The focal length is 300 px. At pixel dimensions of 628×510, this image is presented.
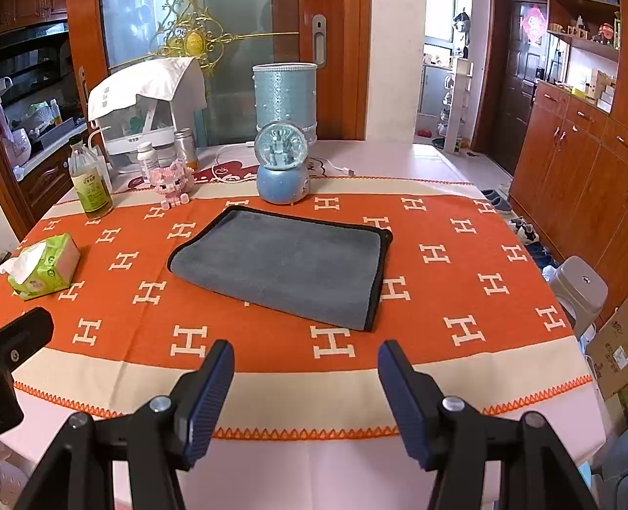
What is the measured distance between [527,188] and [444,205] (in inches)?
71.75

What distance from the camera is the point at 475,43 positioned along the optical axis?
7.364 feet

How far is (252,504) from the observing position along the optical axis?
0.196 metres

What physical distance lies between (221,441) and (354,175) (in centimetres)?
57.9

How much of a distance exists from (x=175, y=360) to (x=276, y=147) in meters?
0.385

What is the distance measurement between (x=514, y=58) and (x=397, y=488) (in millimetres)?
3507

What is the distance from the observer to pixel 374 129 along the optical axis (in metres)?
0.834

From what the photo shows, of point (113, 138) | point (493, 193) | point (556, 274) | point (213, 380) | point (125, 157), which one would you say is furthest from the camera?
point (493, 193)

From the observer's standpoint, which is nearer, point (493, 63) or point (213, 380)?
point (213, 380)

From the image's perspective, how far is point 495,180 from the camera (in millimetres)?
2390

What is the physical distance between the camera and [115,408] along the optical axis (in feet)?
0.822

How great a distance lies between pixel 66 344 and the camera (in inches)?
11.99

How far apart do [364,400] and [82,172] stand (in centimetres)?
65.5

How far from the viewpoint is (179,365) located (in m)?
0.303

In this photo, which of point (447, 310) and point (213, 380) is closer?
point (213, 380)

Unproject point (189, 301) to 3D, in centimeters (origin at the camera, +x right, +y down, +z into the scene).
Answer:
(-16.9, 6.3, 37.7)

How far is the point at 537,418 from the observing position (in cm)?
6.1

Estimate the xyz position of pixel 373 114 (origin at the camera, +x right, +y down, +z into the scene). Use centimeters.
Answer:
(17.8, -41.7, 80.1)

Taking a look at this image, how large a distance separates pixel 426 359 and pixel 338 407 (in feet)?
0.389

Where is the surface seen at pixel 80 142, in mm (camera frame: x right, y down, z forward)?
(-483, -242, 445)

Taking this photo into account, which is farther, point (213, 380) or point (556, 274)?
point (556, 274)

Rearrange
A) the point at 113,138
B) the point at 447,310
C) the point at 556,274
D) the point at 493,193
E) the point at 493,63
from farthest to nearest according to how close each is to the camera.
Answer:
1. the point at 493,63
2. the point at 493,193
3. the point at 556,274
4. the point at 113,138
5. the point at 447,310

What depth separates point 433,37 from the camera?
8.949ft
